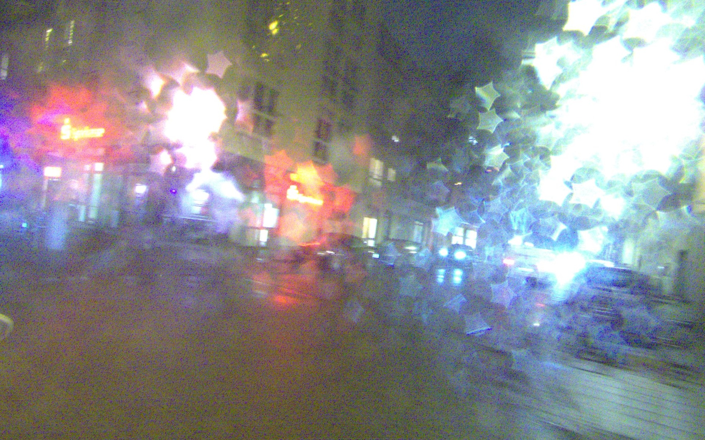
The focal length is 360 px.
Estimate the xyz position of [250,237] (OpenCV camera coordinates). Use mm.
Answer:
(-3776, 267, 13238)

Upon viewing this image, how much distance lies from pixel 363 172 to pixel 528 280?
9492 mm

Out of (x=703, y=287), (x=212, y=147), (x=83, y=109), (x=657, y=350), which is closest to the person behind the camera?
(x=657, y=350)

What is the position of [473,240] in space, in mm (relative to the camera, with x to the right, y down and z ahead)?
(14863, 1240, 45277)

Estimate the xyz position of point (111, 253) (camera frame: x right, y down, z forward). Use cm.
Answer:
(-664, 63, 989)

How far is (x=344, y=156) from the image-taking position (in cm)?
1726

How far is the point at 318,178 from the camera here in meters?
15.3

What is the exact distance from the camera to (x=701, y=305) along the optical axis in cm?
1183

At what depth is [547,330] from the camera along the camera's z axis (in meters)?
8.12

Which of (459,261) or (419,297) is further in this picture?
(459,261)

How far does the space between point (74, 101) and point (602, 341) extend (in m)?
19.8

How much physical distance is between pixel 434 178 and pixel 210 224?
67.6ft

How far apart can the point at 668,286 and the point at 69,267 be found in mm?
27426

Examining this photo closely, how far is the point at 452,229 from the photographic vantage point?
36.9 metres

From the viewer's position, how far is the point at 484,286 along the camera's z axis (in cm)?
1479

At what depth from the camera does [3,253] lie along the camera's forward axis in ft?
26.6

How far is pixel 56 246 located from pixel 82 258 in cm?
99

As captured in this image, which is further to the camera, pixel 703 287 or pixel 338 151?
pixel 338 151

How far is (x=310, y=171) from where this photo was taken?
14784mm

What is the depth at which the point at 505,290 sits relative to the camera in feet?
47.1

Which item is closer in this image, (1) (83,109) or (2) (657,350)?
(2) (657,350)

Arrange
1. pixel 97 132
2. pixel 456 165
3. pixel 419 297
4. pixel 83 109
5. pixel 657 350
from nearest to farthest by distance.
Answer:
pixel 657 350
pixel 419 297
pixel 97 132
pixel 83 109
pixel 456 165

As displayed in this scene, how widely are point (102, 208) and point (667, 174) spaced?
34908 mm
